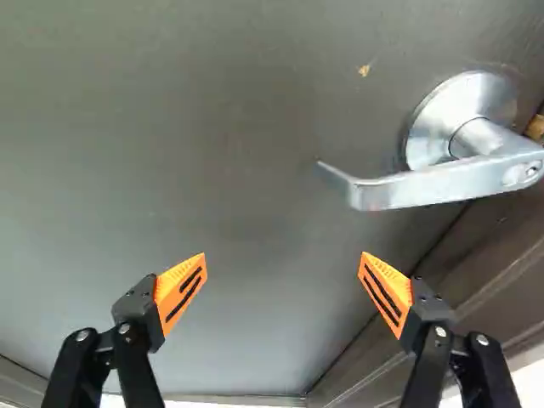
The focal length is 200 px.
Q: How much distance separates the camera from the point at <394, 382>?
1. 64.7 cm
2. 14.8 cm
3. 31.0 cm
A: 3
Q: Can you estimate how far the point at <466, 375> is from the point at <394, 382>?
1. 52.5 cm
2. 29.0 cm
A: 2
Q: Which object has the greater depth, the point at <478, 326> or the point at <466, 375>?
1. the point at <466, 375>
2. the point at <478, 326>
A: 2
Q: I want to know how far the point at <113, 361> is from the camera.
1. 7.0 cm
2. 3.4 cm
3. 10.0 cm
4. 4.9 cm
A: 3
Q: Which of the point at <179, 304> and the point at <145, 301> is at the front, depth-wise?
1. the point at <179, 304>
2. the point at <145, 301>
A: 2
